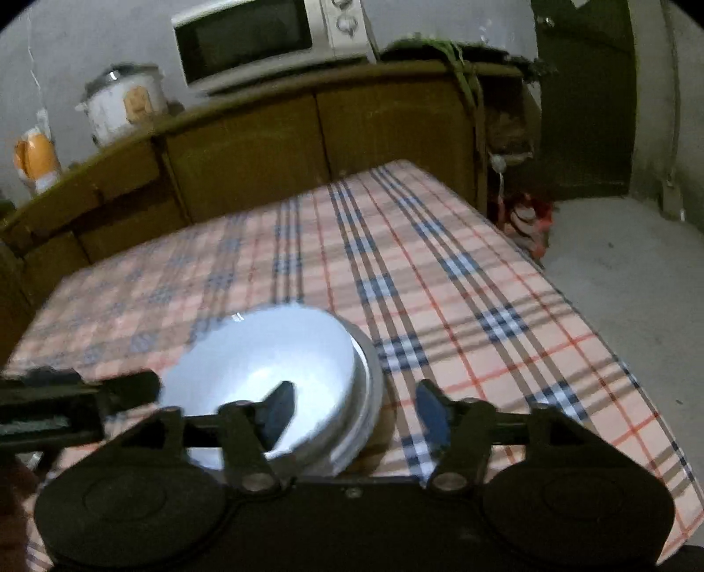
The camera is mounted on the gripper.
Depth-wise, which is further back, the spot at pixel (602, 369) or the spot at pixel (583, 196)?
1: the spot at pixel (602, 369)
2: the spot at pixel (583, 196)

2

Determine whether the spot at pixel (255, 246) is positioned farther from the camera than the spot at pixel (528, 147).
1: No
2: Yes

1

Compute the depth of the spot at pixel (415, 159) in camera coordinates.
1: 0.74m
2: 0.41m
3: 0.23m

1

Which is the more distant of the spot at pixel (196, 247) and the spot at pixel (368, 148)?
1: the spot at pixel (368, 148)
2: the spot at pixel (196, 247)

1

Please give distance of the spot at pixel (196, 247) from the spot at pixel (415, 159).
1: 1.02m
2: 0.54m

2

